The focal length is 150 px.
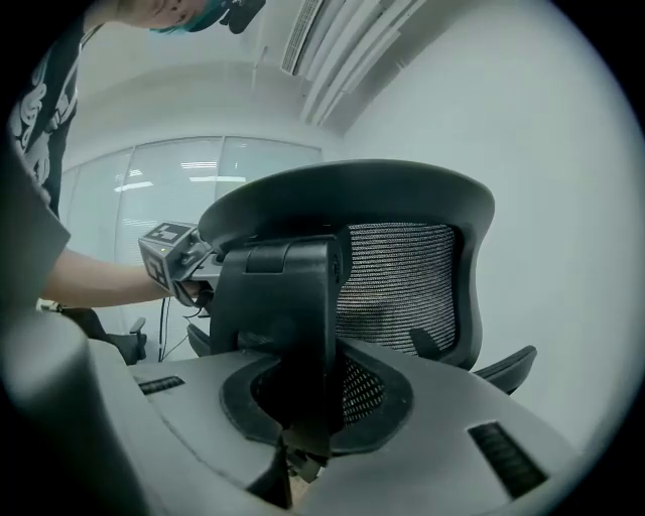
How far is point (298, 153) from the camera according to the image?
1466 millimetres

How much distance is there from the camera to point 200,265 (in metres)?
0.157

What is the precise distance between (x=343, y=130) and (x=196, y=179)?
1.808m

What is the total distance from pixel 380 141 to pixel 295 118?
1.090 meters

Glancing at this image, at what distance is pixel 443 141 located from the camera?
24.96 inches

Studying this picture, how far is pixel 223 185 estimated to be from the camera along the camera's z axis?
117.1cm

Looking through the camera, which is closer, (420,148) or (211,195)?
(420,148)

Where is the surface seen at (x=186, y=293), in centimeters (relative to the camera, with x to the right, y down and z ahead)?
(-17.2, 4.8, 15.1)

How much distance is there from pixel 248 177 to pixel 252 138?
0.478m

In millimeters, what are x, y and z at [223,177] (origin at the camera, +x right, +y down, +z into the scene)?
(-921, -721, 1169)

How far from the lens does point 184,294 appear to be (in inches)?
5.89

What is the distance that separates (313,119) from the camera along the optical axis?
1.444 meters

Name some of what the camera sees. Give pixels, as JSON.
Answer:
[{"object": "black back support", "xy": [282, 302]}]

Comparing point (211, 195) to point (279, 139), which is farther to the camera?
point (279, 139)

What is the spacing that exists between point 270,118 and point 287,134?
0.298m

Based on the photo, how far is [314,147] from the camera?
5.027ft

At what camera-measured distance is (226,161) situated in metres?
1.174
